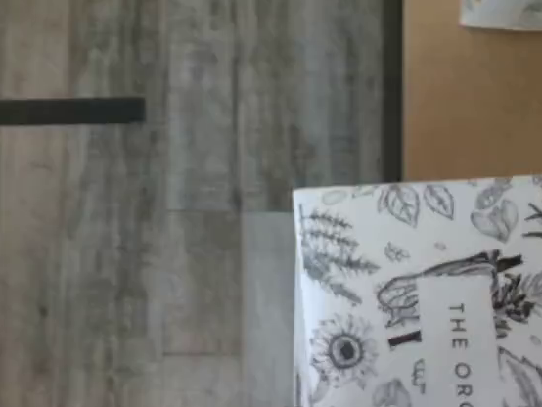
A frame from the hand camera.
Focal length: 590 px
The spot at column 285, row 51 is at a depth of 42.3 cm.
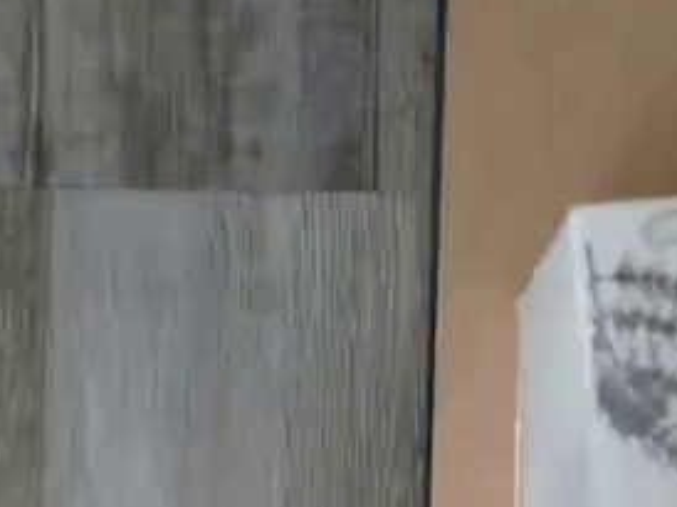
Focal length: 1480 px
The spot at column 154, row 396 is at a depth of 38.6 cm.
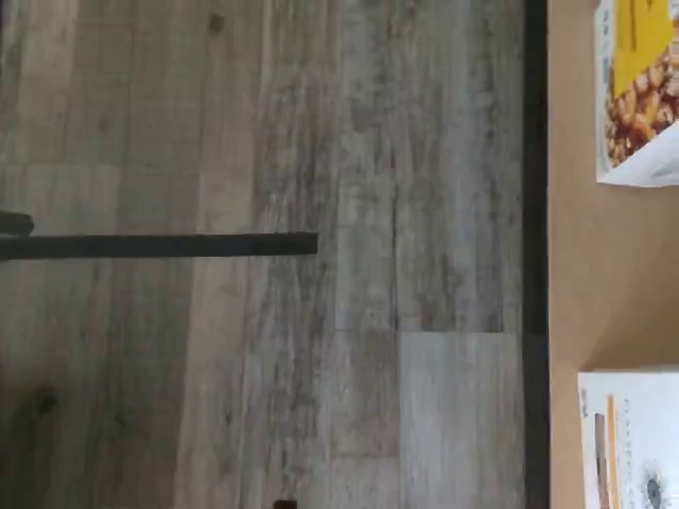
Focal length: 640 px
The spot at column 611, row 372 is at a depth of 37.3 cm.
